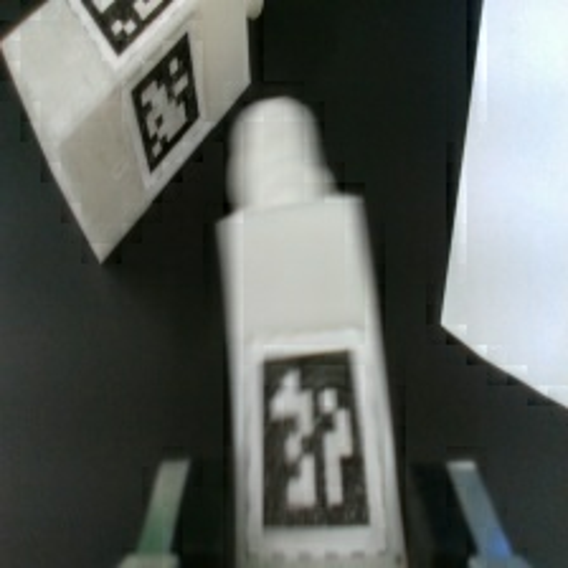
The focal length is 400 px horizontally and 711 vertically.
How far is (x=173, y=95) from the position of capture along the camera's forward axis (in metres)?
0.12

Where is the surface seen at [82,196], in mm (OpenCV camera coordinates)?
(-56, -13, 109)

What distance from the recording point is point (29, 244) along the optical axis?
0.13 metres

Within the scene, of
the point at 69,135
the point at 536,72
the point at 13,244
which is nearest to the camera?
the point at 69,135

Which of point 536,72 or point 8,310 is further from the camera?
point 536,72

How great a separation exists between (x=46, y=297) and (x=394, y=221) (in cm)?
10.8

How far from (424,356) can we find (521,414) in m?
0.03

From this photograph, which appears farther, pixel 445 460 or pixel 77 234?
pixel 77 234

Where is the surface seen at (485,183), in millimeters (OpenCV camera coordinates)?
(66, -18, 135)

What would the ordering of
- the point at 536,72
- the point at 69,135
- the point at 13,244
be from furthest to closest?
1. the point at 536,72
2. the point at 13,244
3. the point at 69,135

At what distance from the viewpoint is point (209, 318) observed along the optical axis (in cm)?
11.9

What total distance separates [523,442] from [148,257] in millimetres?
112

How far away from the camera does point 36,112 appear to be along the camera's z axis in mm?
104

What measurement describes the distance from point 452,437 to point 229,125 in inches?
3.59

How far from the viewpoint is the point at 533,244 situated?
0.418ft

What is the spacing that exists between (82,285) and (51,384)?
0.02 m

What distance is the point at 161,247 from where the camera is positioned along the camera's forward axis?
0.412ft

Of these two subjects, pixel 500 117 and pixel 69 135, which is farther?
pixel 500 117

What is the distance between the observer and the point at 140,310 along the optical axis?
0.391ft

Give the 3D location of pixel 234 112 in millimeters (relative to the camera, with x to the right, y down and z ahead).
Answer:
(-19, -34, 143)

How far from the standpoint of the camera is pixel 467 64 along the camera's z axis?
6.02 inches

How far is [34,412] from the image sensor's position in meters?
0.11
